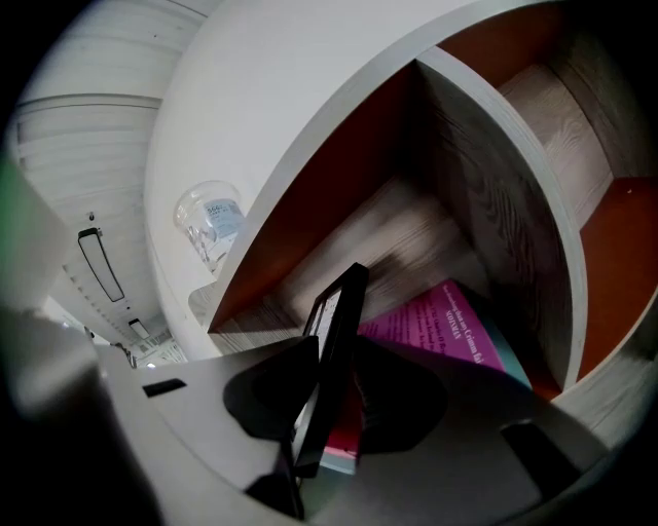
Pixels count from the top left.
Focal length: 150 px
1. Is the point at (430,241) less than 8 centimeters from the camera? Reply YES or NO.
NO
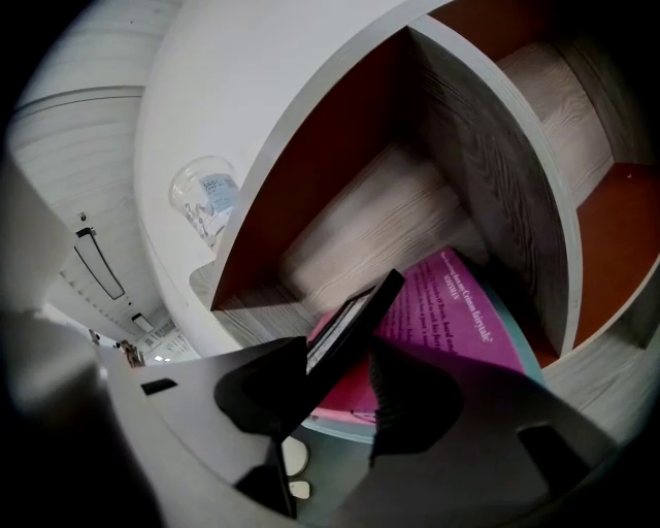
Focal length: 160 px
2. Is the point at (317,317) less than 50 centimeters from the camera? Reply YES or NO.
YES
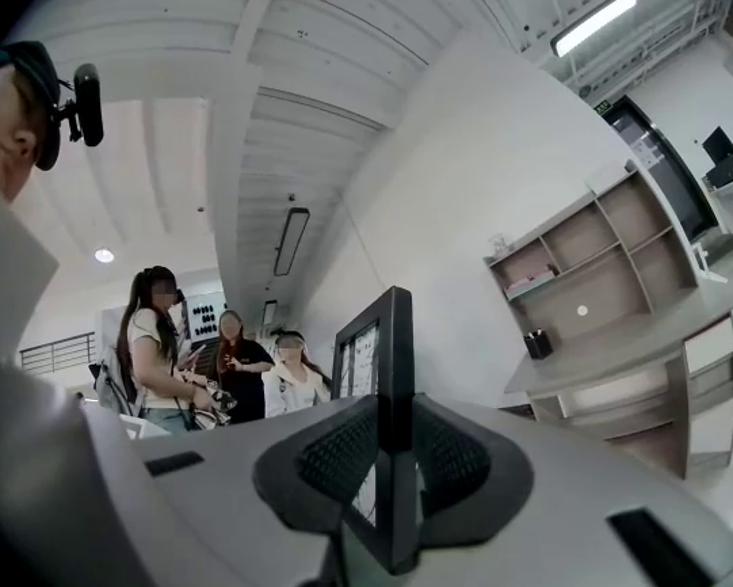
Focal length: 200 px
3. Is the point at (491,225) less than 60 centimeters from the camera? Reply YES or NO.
NO
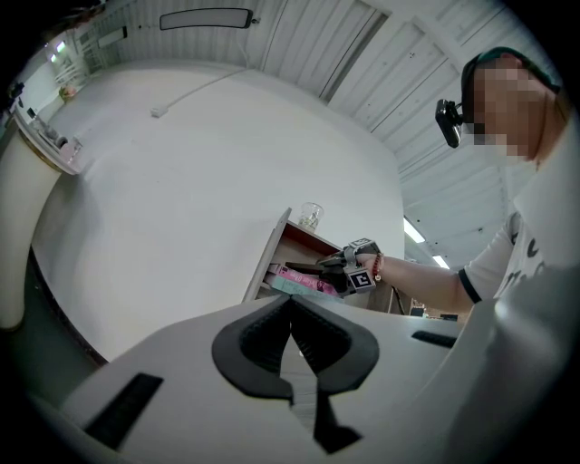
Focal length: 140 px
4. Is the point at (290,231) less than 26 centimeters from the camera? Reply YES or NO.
NO
